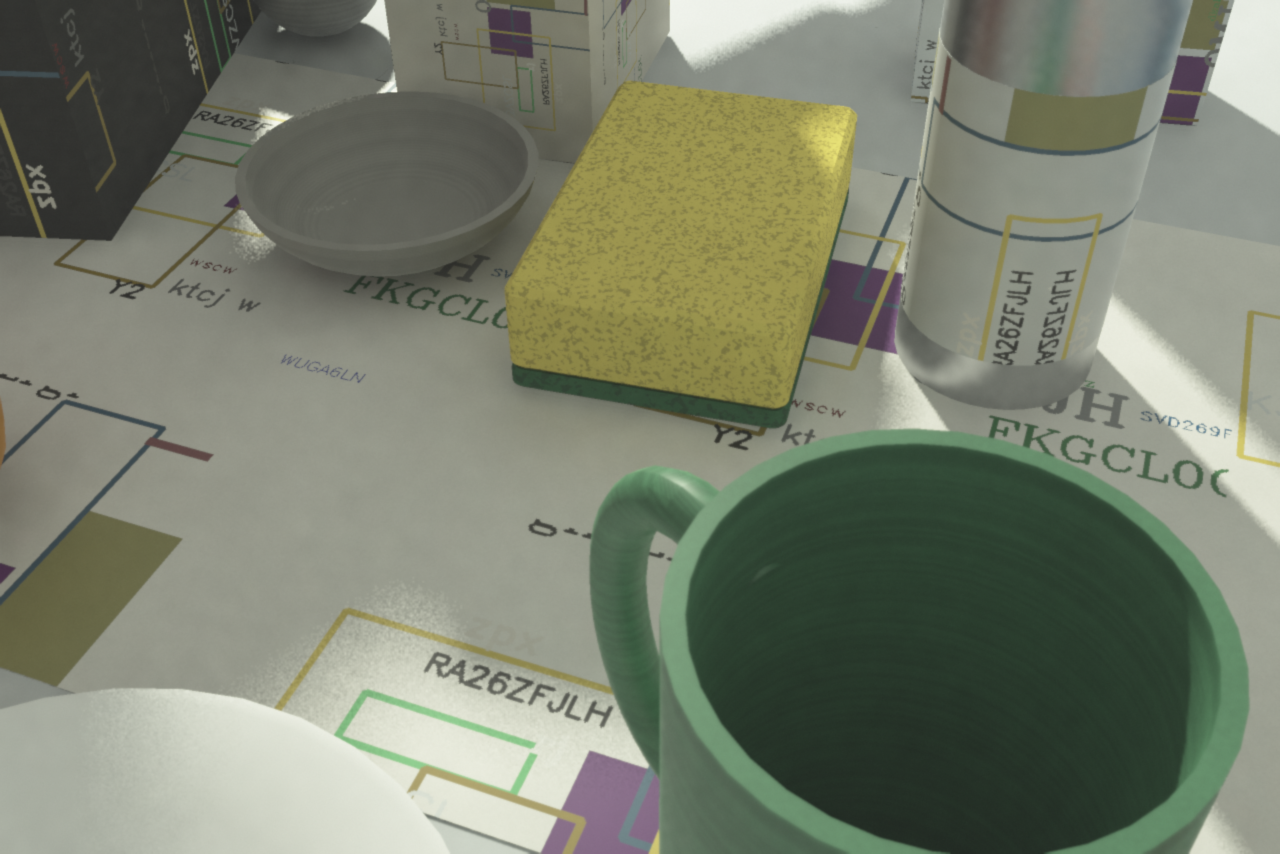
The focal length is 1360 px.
the bowl at column 388, row 181 camera distance (cm): 43.2
line length the sponge at column 685, row 254 to the spot at column 942, row 273 (cm): 6.5
the mug at column 917, row 654 range from camera (cm): 21.2
the sponge at column 685, row 254 distance from lens (cm): 35.1
the spot at column 952, row 249 depth from viewpoint (cm): 33.2
Euclidean the spot at column 958, row 29–the bowl at column 388, row 181 (cm): 19.8
the spot at column 958, row 29 camera depth (cm): 30.3
